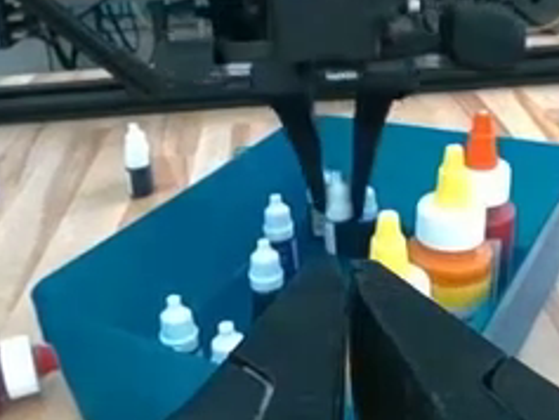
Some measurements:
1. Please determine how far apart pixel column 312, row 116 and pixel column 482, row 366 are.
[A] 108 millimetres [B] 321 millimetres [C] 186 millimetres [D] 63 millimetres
B
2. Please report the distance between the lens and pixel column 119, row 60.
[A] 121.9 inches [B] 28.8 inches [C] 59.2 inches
B
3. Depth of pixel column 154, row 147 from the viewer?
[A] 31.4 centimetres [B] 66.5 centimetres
B
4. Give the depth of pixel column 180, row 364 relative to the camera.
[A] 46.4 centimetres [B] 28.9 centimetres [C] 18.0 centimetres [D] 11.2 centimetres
B
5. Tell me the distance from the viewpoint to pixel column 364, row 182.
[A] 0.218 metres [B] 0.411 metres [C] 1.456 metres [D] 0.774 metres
B
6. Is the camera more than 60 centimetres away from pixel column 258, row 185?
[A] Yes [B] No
B
